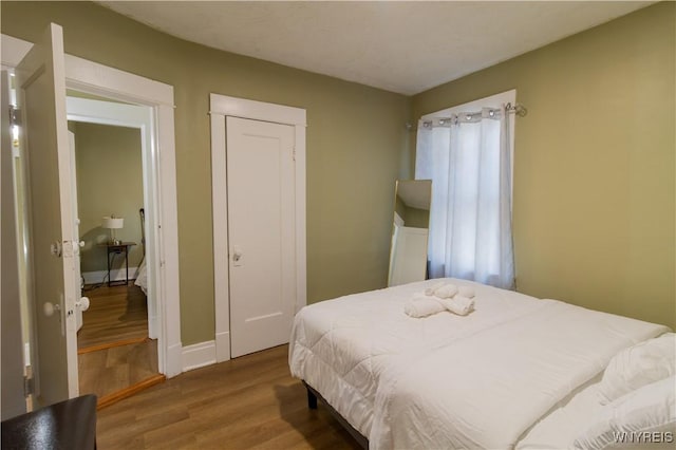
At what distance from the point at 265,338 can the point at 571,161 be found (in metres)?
2.90

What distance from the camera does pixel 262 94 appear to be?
9.31ft

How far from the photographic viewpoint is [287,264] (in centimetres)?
308

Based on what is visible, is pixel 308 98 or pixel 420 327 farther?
pixel 308 98

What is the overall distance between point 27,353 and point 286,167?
7.27 ft

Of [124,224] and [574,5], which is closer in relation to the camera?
[574,5]

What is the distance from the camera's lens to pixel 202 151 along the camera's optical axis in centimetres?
259

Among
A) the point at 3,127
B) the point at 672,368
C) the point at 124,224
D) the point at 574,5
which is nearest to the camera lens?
the point at 672,368

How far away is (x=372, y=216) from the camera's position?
3596 millimetres

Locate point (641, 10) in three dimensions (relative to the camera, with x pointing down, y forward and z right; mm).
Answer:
(-1362, 2076, 1924)

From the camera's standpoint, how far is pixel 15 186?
5.68 ft

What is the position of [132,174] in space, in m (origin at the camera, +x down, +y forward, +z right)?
(-0.82, 5.32, -3.34)

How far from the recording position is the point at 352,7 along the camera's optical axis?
6.70ft

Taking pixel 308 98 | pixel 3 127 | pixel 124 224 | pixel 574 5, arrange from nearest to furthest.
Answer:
pixel 3 127 < pixel 574 5 < pixel 308 98 < pixel 124 224

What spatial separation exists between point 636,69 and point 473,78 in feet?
4.04

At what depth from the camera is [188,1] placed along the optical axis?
1990 millimetres

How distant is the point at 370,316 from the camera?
187cm

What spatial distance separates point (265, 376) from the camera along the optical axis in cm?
254

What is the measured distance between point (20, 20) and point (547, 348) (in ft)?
10.2

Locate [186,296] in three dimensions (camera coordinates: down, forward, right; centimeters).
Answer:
(56, 259, -120)

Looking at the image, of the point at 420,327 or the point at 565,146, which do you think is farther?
the point at 565,146

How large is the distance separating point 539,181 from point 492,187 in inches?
14.3

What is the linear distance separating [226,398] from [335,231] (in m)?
1.74
